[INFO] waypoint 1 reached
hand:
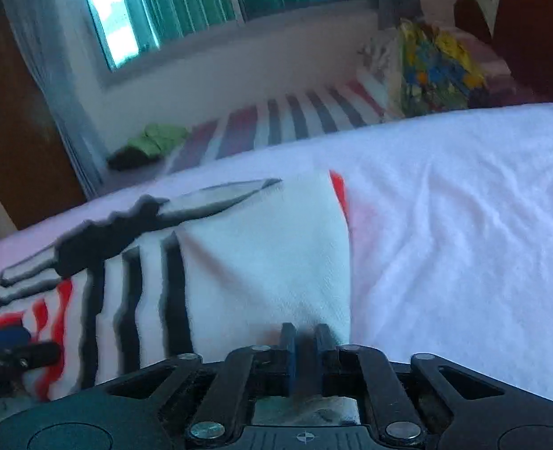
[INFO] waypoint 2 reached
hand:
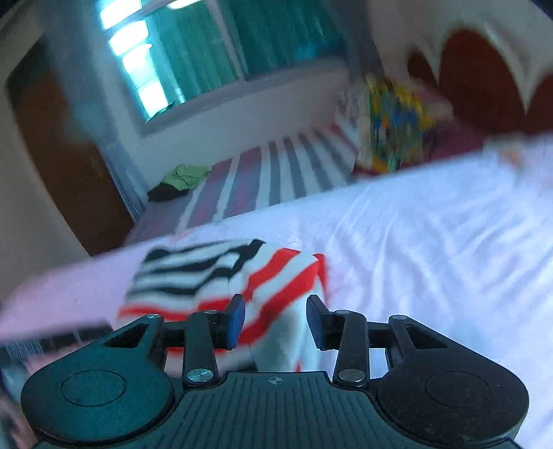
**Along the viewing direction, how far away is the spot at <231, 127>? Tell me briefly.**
1581 mm, roughly.

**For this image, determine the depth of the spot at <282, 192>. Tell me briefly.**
The spot at <282, 192> sits about 1015 mm away.

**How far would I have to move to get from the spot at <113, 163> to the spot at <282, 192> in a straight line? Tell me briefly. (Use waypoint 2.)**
Straight line: 1265 mm.

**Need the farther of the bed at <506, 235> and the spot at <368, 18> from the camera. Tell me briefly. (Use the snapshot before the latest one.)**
The spot at <368, 18> is deeper.

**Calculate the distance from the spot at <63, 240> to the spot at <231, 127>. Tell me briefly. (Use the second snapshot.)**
They're about 1856 mm apart.

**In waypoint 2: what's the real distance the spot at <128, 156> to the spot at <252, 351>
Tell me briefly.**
Straight line: 1879 mm.

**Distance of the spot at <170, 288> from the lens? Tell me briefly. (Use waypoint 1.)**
About 214 mm.

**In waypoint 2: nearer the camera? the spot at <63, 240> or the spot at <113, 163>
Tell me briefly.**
Going with the spot at <113, 163>.

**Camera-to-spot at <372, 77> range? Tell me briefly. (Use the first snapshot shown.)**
Roughly 1260 mm.

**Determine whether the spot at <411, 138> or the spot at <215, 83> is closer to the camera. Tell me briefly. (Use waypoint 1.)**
Looks like the spot at <411, 138>.

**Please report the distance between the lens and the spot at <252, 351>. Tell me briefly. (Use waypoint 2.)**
It's 174 mm away.

